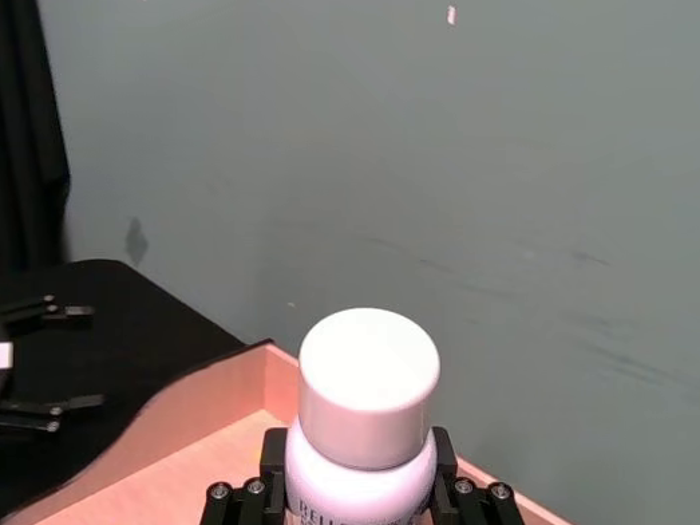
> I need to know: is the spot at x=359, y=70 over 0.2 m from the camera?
Yes
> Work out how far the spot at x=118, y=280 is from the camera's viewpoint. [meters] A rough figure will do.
0.75
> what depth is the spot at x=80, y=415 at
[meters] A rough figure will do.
0.32
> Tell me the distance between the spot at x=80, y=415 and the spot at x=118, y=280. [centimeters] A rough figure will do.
47
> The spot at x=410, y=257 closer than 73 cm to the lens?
Yes
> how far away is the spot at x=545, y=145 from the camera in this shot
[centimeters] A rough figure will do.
35
